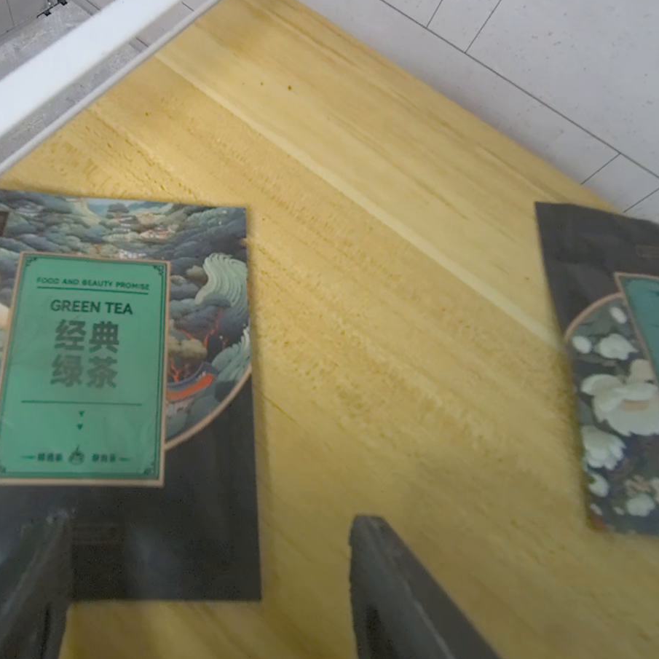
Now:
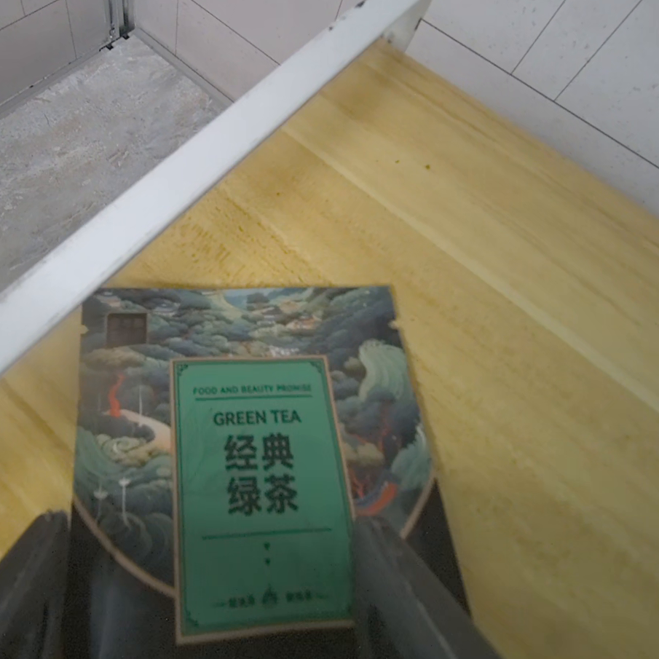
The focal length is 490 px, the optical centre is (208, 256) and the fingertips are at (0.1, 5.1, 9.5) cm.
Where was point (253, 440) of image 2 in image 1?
[84, 325]
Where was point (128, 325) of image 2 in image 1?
out of view
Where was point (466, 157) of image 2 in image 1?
[326, 79]
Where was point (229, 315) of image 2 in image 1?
[87, 220]
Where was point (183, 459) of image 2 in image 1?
[16, 335]
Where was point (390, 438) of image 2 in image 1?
[216, 337]
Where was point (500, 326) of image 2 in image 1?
[342, 222]
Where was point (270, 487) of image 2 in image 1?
[93, 366]
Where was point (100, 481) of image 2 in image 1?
out of view
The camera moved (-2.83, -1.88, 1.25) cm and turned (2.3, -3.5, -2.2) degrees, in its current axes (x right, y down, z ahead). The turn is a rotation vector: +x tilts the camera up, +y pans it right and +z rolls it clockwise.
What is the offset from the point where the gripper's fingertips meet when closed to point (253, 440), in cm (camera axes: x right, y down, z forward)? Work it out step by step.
In image 1: (84, 325)
Lens distortion: small
With the camera's turn undone = (84, 325) rotated by (-2.3, 3.5, 2.2) degrees = (112, 340)
Disparity in x = 112 - 253 = -141 px
Pixels from centre = 112 - 208 = -96 px
Depth = (focal length * move right - pixels from centre * move ahead) / disparity = (490 * (-2.83) - (-96) * 1.25) / (-141) = (-1386.7 - (-120)) / (-141) = -1266.7 / (-141) = 9.0 cm
Right of the camera: about 0.8 cm
Down from the camera: about 3.1 cm
From the fingertips = (right, down, depth) - fingertips = (0.8, 3.1, 9.0) - (0.1, 5.1, 9.5) = (0.7, -2.0, -0.5) cm
Is that point where the fingertips would close? no
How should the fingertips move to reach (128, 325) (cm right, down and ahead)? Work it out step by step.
In image 1: out of view, so can't triangulate
Depth by eye: about 10.9 cm
Right of the camera = (x - centre x) * depth / focal length = (128 - 208) * 10.9 / 490 = -1.8 cm
Down from the camera = (y - centre y) * depth / focal length = (325 - 256) * 10.9 / 490 = 1.5 cm
From the fingertips = (right, down, depth) - fingertips = (-1.8, 1.5, 10.9) - (0.1, 5.1, 9.5) = (-1.9, -3.6, 1.4) cm
Is that point where the fingertips would close? no
